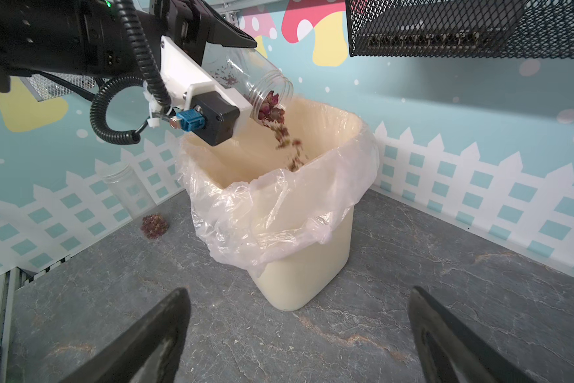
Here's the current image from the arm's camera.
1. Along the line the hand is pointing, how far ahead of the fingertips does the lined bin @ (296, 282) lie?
160 mm.
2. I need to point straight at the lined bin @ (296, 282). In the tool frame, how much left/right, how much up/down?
6 mm left, 178 mm down.
